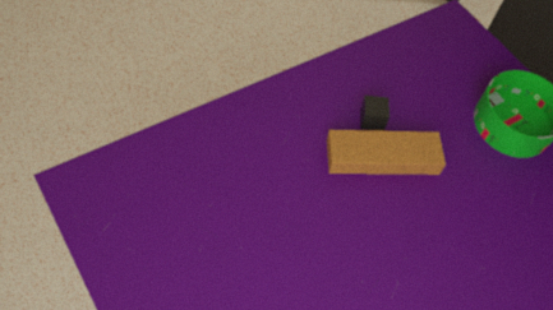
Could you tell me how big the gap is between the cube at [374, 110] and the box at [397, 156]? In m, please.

about 0.020 m

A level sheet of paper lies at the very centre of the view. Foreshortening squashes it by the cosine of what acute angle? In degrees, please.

about 32°

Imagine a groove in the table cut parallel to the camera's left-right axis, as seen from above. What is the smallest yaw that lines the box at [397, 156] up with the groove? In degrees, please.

about 1°

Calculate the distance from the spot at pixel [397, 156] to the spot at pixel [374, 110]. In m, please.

about 0.081 m

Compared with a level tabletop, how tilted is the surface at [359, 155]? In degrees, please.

about 0°

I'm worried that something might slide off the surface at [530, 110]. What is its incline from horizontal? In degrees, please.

about 1°

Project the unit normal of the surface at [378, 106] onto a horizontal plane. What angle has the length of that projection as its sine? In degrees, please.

about 0°

